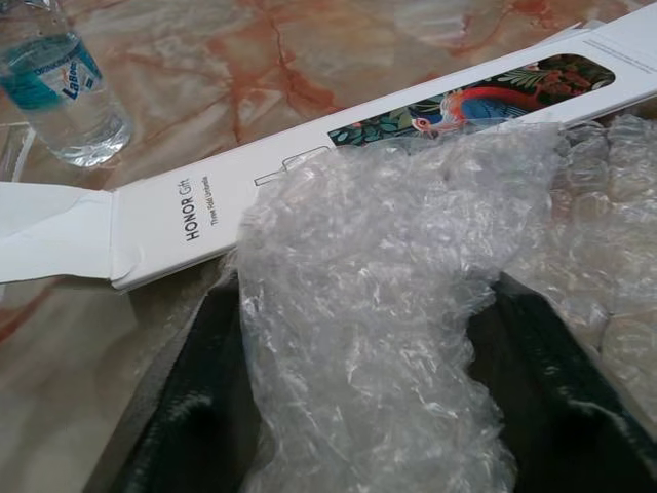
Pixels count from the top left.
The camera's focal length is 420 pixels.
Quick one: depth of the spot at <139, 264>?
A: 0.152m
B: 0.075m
A
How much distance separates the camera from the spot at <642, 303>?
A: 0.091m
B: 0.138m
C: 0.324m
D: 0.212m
A
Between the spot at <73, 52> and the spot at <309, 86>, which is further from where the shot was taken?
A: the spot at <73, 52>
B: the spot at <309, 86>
B
